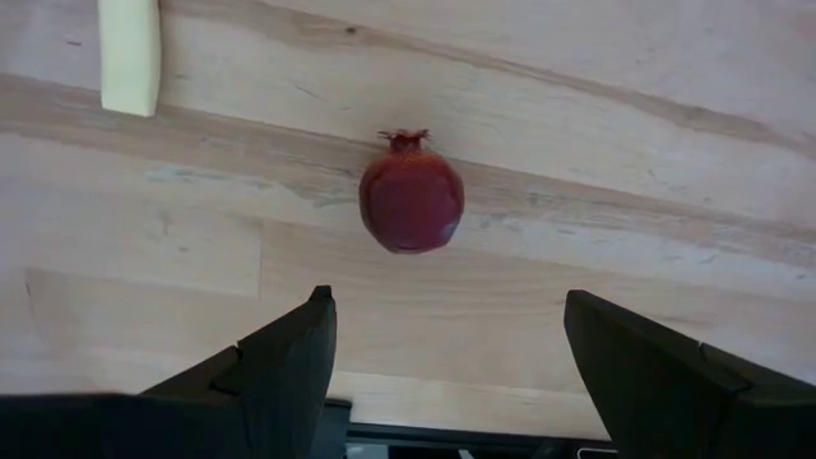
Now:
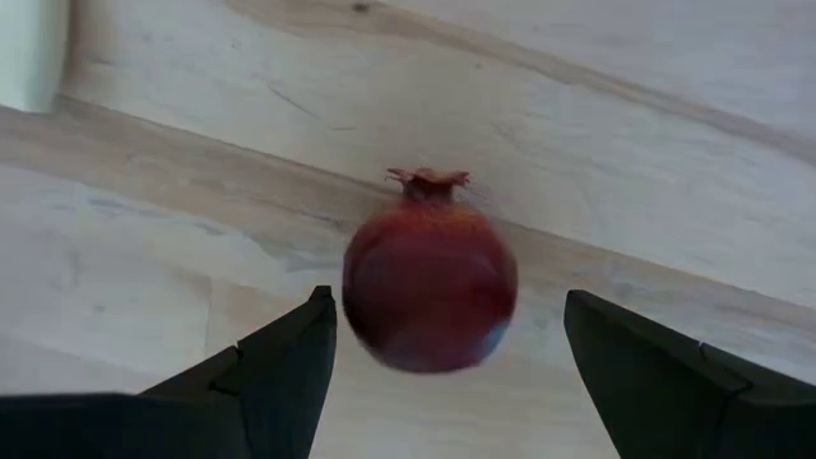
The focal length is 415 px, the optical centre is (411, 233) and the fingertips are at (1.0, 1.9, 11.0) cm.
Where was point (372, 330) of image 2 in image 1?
[381, 230]
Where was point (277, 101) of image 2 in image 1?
[300, 93]
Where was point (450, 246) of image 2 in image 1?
[422, 172]
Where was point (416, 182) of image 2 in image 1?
[398, 138]
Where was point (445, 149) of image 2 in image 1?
[411, 116]
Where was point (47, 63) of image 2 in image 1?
[154, 82]
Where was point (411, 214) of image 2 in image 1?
[397, 159]
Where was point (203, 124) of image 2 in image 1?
[252, 113]
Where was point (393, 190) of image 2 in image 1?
[382, 145]
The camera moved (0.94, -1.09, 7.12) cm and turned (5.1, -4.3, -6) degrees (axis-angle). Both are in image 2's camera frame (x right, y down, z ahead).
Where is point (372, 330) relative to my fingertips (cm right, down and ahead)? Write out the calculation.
Same point in image 1: (381, 230)
Lens distortion: small
With the camera's turn undone = (381, 230) rotated by (-5.1, 4.3, 6) degrees = (411, 265)
Parallax in y = 265 - 330 = -65 px
Pixels from centre = 265 - 233 = 32 px
Depth = (focal length × move down - pixels from centre × move ahead) / parallax = (415 × (-1.09) - 32 × 7.12) / (-65) = (-452.35 - 227.84) / (-65) = -680.19 / (-65) = 10.5 cm
Right of the camera = (x - centre x) × depth / focal length = (372 - 411) × 10.5 / 415 = -1.0 cm
Down from the camera = (y - centre y) × depth / focal length = (330 - 233) × 10.5 / 415 = 2.5 cm
Offset = (right, down, depth) - fingertips = (-1.0, 2.5, 10.5) - (1.0, 1.9, 11.0) = (-2.0, 0.6, -0.5) cm
If I closed now, would that point be between the fingertips? yes
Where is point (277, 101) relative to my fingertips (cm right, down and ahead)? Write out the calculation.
Same point in image 1: (300, 93)
Lens distortion: small
With the camera's turn undone = (300, 93) rotated by (-5.1, 4.3, 6) degrees = (348, 126)
Parallax in x = 348 - 277 = 71 px
Pixels from centre = 348 - 411 = -63 px
Depth = (focal length × move right - pixels from centre × move ahead) / parallax = (415 × 0.94 - (-63) × 7.12) / 71 = (390.1 - (-448.56)) / 71 = 838.66 / 71 = 11.8 cm
Right of the camera = (x - centre x) × depth / focal length = (277 - 411) × 11.8 / 415 = -3.8 cm
Down from the camera = (y - centre y) × depth / focal length = (101 - 233) × 11.8 / 415 = -3.8 cm
Offset = (right, down, depth) - fingertips = (-3.8, -3.8, 11.8) - (1.0, 1.9, 11.0) = (-4.8, -5.7, 0.8) cm
If I closed now, would that point be between the fingertips? no
